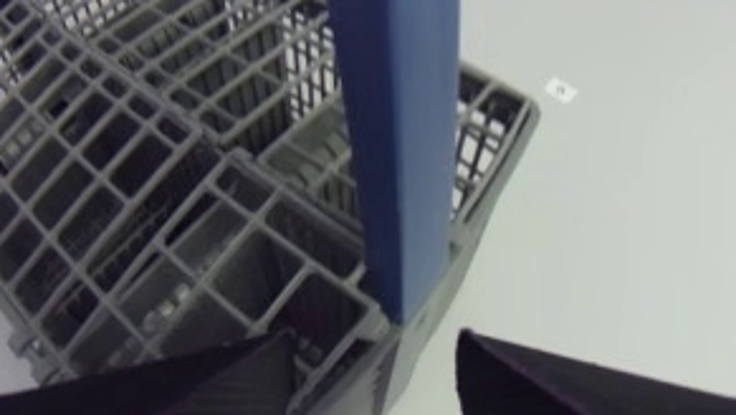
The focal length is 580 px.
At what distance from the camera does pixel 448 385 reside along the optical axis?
242mm

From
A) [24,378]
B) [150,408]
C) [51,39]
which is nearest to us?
[150,408]

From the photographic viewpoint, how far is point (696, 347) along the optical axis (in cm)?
24.9

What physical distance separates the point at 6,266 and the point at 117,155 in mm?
46

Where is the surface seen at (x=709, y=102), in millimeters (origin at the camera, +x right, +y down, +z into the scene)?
(234, -71, 340)

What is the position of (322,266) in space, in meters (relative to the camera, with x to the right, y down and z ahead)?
(-0.011, 0.014, 0.138)

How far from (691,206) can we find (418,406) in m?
0.194

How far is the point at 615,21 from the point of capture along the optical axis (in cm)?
38.1

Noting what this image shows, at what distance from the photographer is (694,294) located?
0.265 m

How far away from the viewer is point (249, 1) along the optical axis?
195 millimetres

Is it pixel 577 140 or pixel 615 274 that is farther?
pixel 577 140

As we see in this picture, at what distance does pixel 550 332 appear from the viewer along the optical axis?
25.5cm

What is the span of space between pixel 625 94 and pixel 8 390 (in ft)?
1.286

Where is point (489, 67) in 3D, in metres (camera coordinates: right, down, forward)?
(0.076, -0.088, 0.348)

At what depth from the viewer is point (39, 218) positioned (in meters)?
0.142

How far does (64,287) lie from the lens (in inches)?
5.17

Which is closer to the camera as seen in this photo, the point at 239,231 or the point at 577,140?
the point at 239,231

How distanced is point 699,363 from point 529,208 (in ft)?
0.396

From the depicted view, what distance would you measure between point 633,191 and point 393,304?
22.6 centimetres

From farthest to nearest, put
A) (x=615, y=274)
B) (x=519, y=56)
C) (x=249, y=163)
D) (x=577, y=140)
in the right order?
(x=519, y=56) > (x=577, y=140) > (x=615, y=274) > (x=249, y=163)

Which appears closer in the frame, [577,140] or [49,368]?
[49,368]

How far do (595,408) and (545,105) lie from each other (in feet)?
0.937

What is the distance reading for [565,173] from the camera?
30.5 centimetres
